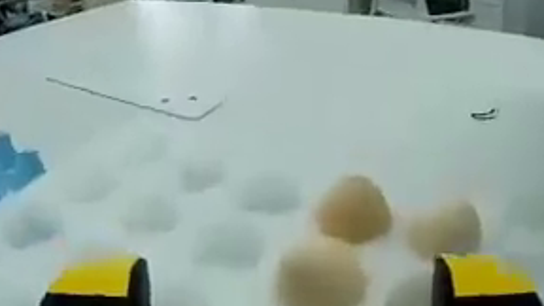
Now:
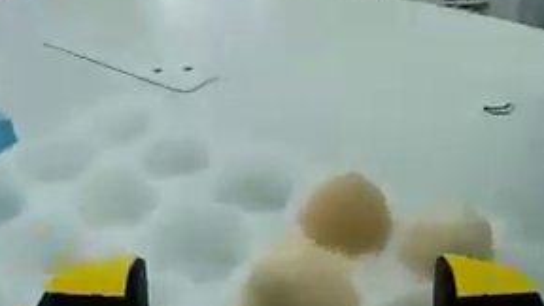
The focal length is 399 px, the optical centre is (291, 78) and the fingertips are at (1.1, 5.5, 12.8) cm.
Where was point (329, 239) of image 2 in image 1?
[339, 232]
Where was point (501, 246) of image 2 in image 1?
[496, 232]
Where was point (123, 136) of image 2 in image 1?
[142, 160]
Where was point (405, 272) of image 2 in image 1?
[408, 256]
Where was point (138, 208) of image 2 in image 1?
[166, 221]
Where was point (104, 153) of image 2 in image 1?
[126, 176]
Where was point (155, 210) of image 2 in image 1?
[182, 221]
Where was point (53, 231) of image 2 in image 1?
[93, 246]
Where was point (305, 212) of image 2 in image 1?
[317, 212]
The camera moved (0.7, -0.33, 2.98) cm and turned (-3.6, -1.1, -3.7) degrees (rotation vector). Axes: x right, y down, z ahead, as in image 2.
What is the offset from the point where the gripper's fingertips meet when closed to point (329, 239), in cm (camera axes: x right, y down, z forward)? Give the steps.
Match in image 1: (339, 232)
Lens distortion: small
Corrected for the turn = (339, 232) rotated by (3.6, 1.1, 3.7) degrees = (337, 207)
Disparity in y = 207 - 239 = -32 px
Pixels from centre = 207 - 78 = 129 px
Depth = (focal length * move down - pixels from centre * move ahead) / disparity = (399 * (-0.33) - 129 * 2.98) / (-32) = (-131.67 - 384.42) / (-32) = -516.09 / (-32) = 16.1 cm
Right of the camera: about 1.6 cm
Down from the camera: about 6.9 cm
From the fingertips = (right, down, depth) - fingertips = (1.6, 6.9, 16.1) - (1.1, 5.5, 12.8) = (0.5, 1.4, 3.3) cm
Would closing now pinch that exact spot? no
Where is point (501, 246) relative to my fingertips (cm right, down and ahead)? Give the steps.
Match in image 1: (496, 232)
Lens distortion: large, but it mostly cancels out here
Corrected for the turn = (496, 232) rotated by (3.6, 1.1, 3.7) degrees = (491, 218)
Disparity in y = 218 - 246 = -28 px
Pixels from centre = 218 - 78 = 140 px
Depth = (focal length * move down - pixels from centre * move ahead) / disparity = (399 * (-0.33) - 140 * 2.98) / (-28) = (-131.67 - 417.2) / (-28) = -548.87 / (-28) = 19.6 cm
Right of the camera: about 12.3 cm
Down from the camera: about 9.8 cm
From the fingertips = (right, down, depth) - fingertips = (12.3, 9.8, 19.6) - (1.1, 5.5, 12.8) = (11.2, 4.3, 6.8) cm
Would closing now pinch that exact spot? no
